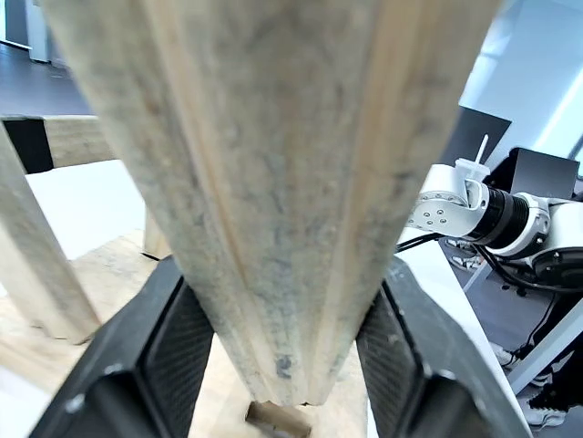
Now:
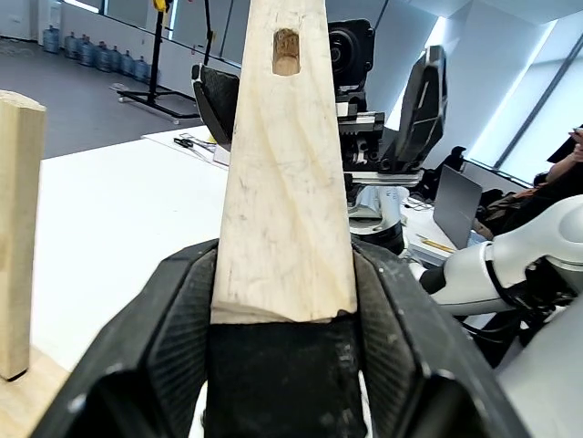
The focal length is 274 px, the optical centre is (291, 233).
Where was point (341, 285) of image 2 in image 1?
moved
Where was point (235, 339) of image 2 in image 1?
moved
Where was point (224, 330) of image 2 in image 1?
moved
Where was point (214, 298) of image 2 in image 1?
moved
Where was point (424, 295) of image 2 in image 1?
on the gripper
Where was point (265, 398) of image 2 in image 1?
moved
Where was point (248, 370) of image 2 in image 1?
moved
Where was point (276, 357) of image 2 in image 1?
moved
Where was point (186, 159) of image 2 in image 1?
hidden
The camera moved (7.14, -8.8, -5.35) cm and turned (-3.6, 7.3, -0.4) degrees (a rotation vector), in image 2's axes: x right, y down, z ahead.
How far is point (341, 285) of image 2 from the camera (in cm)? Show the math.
In image 1: it moved, so can't triangulate
Depth ≈ 7.5 cm
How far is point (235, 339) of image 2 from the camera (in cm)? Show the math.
In image 1: it moved, so can't triangulate
Depth ≈ 7.1 cm
